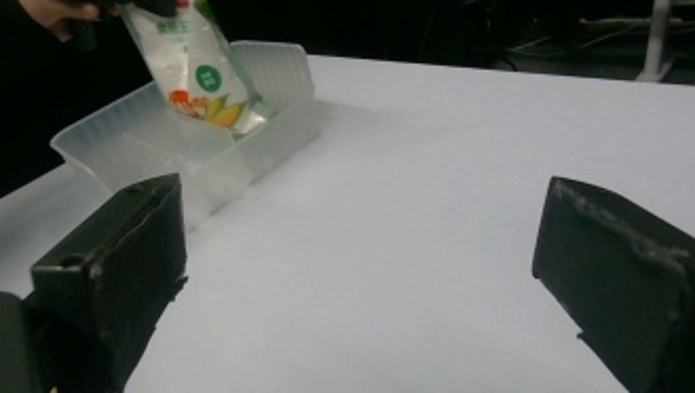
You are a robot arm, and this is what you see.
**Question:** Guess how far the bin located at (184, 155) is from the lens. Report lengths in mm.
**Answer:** around 509 mm

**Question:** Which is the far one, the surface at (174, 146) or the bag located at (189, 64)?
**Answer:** the surface at (174, 146)

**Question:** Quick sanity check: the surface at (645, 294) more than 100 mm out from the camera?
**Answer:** no

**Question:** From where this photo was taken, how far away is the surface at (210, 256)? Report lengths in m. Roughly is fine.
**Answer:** around 0.37 m

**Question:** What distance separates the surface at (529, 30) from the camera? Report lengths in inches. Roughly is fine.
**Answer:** around 84 in

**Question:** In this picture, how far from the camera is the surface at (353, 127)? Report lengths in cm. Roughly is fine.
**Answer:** around 49 cm

